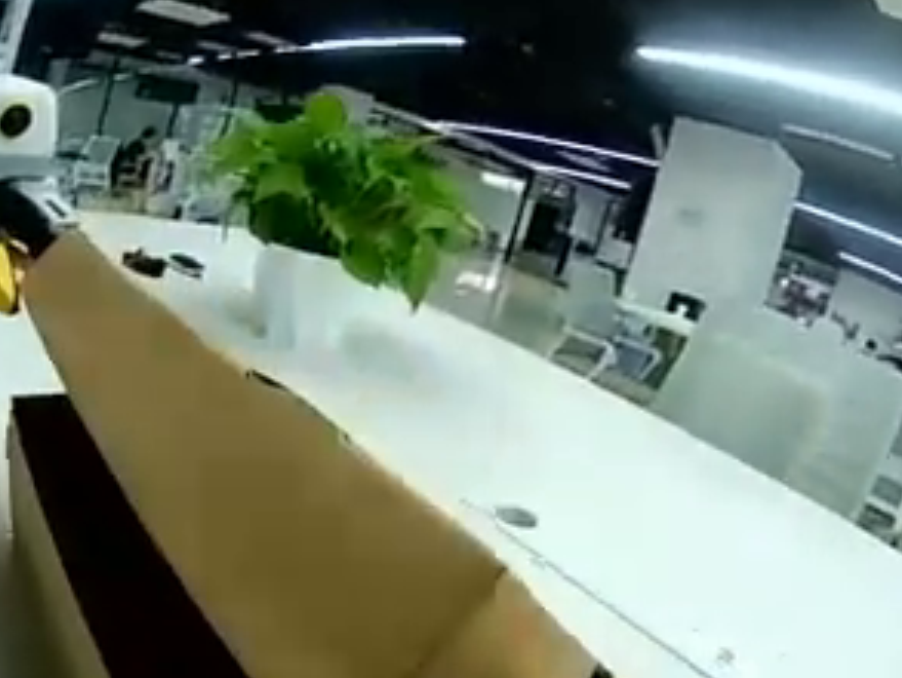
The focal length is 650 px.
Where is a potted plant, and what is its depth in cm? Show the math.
Location: (343, 201)
Opposite edges: (263, 240), (440, 171)
Size in pixels = sqrt((440 - 263)**2 + (240 - 171)**2) = 190 px
Physical size ~ 24.1 cm
Depth = focal length * physical size / size in pixels = 650 * 24.1 / 190 = 82.4 cm
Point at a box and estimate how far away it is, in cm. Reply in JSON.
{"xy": [220, 562], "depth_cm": 11.6}
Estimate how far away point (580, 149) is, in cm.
492.1
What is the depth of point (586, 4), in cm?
323.0
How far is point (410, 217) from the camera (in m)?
0.781
